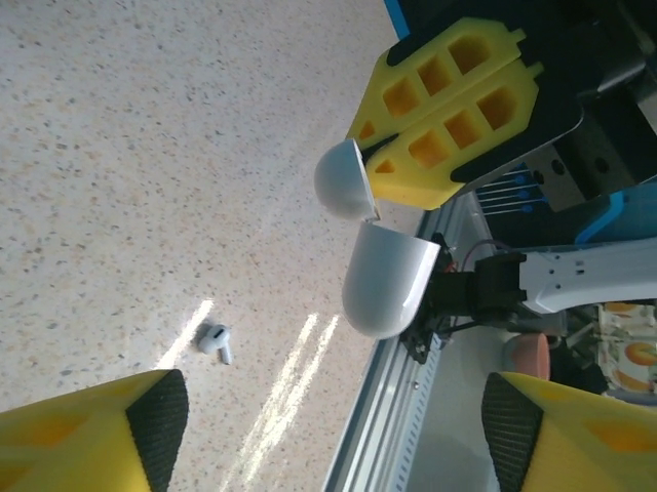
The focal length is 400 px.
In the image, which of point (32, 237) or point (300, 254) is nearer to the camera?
point (32, 237)

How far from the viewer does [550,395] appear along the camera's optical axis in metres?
0.075

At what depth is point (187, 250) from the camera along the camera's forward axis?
27.7cm

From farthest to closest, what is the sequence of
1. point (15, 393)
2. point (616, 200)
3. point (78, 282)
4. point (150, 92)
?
point (616, 200) → point (150, 92) → point (78, 282) → point (15, 393)

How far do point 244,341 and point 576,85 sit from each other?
27.0cm

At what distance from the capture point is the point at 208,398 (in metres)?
0.281

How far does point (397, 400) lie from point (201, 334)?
30.1 cm

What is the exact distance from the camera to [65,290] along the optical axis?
216 mm

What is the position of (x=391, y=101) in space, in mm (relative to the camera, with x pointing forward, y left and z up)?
(135, -21, 49)

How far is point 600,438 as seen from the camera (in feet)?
0.207

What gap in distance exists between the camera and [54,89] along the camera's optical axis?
0.219 meters

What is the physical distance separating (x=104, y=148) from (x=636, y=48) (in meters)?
0.255

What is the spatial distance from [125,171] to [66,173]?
0.034 m

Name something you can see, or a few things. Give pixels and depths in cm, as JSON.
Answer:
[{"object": "case", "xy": [385, 278], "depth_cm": 12.7}]

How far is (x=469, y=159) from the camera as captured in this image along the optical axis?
121mm

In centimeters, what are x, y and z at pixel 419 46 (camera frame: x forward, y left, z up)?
(12.3, -2.8, 6.2)

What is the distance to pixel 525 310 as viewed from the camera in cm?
47.4

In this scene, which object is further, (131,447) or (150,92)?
(150,92)
